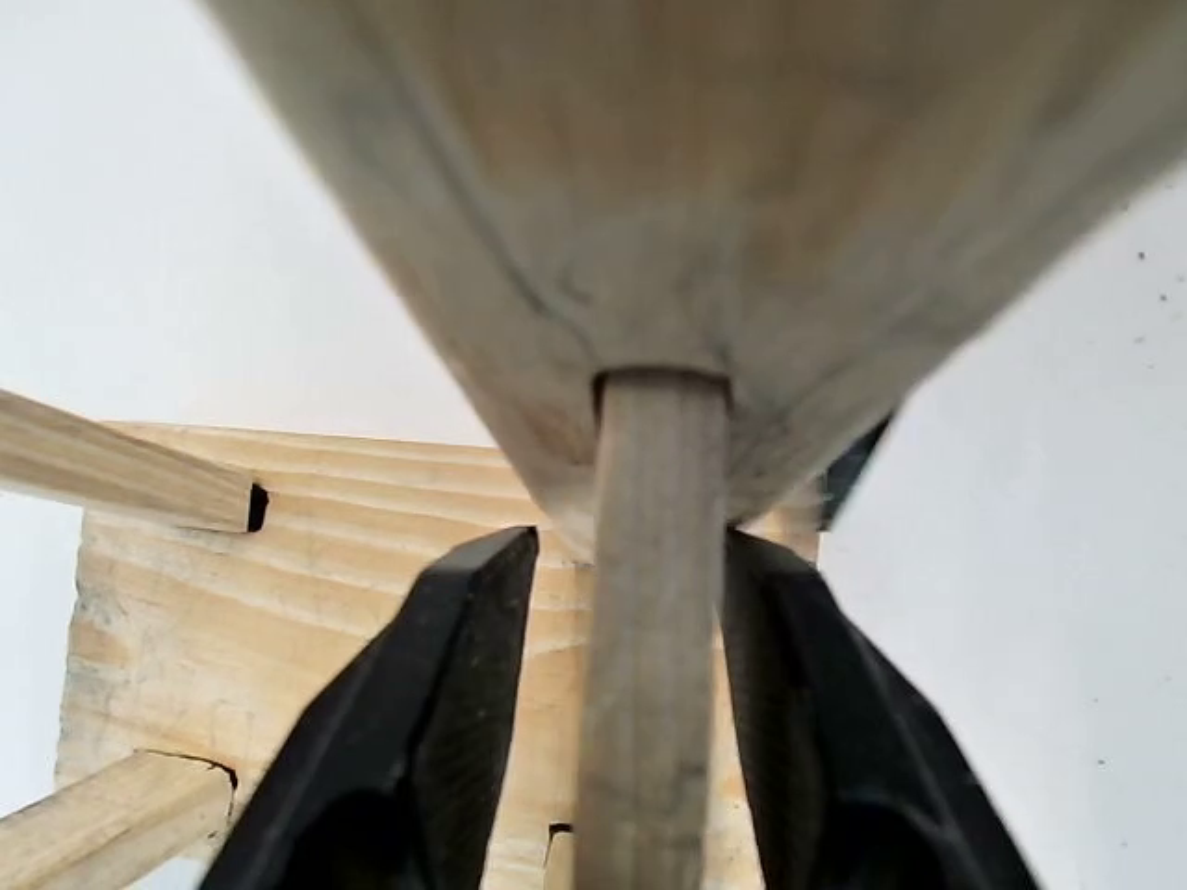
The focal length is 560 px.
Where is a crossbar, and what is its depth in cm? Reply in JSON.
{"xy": [650, 722], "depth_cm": 5.7}
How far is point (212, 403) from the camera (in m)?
0.192
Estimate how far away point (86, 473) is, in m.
0.125
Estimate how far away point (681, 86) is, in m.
0.037
